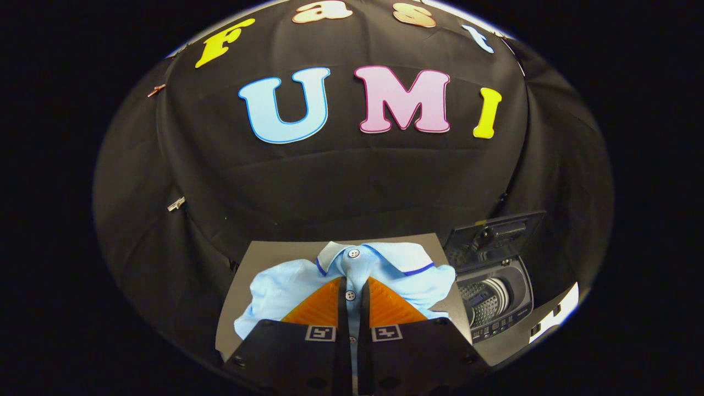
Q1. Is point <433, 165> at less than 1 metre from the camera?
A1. yep

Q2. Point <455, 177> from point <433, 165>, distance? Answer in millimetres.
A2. 155 millimetres

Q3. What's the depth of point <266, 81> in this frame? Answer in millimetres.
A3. 400 millimetres

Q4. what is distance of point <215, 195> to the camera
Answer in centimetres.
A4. 65.8 centimetres

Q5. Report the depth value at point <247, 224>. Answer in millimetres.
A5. 793 millimetres

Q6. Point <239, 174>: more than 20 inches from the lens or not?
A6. yep

